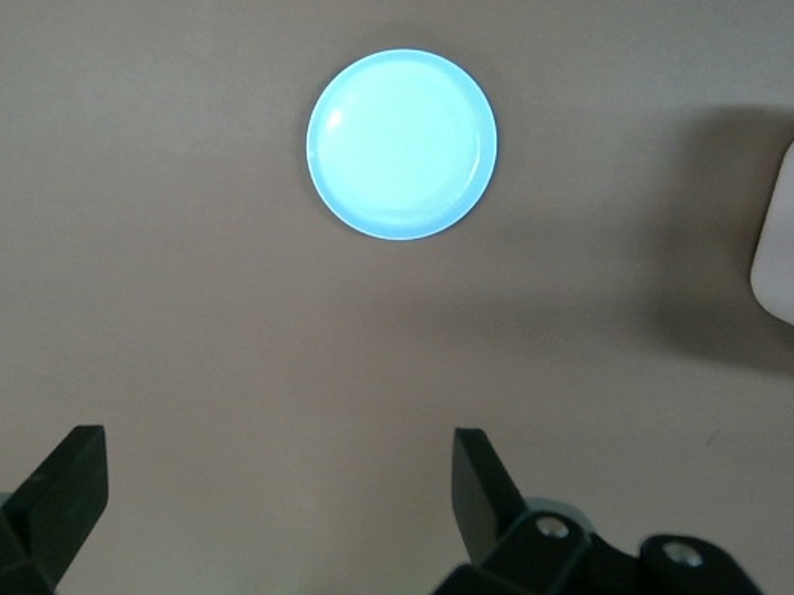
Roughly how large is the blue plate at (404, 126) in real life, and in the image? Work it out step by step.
True span ~ 18.5 cm
Opposite edges: (401, 49), (401, 239)
Apparent span = 239 - 49 = 190 px
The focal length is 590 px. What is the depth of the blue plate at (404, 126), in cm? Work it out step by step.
Depth = focal length * true span / apparent span = 590 * 18.5 / 190 = 57.4 cm
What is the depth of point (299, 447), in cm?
65.3
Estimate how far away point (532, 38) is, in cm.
56.9
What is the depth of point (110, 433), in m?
0.671
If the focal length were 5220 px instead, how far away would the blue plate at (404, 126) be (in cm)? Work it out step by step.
Depth = focal length * true span / apparent span = 5220 * 18.5 / 190 = 508.3 cm
